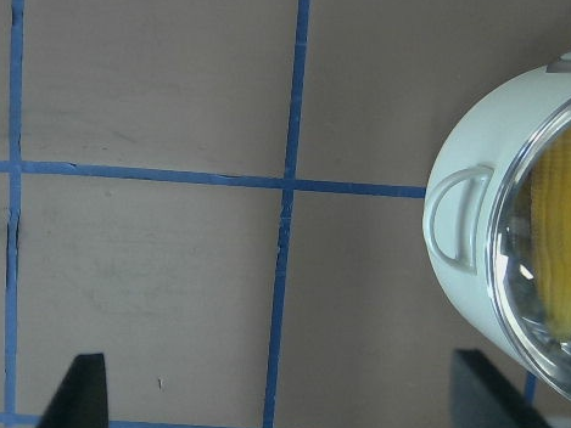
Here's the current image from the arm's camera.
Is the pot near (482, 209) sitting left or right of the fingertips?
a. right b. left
a

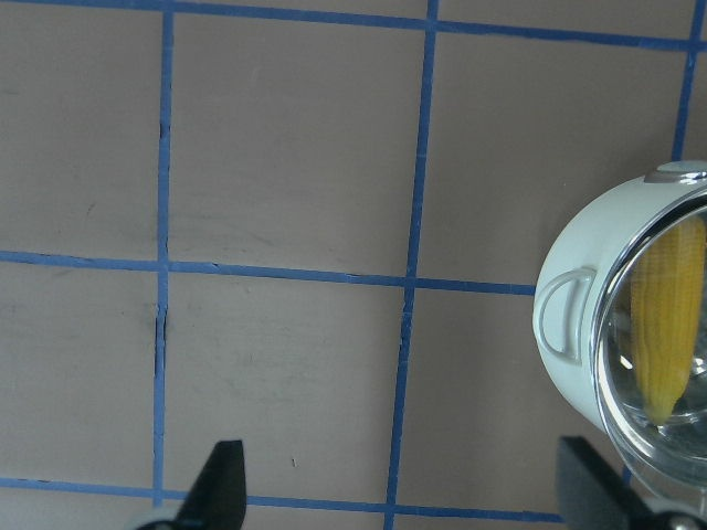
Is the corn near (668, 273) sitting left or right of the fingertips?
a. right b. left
a

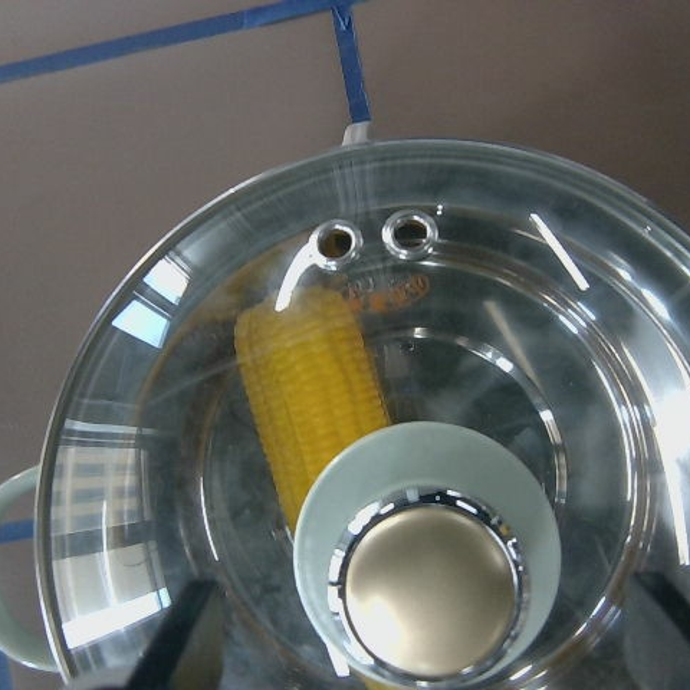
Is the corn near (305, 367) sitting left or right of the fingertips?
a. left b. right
a

